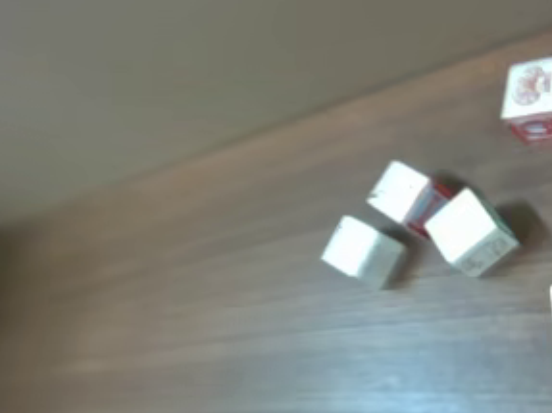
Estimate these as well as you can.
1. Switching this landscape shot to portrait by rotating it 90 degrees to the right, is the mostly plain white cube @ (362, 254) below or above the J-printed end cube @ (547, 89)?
above
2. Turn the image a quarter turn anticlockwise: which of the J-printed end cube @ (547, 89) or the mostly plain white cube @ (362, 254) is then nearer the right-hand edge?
the mostly plain white cube
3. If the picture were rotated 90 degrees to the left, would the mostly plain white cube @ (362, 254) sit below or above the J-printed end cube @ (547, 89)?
below
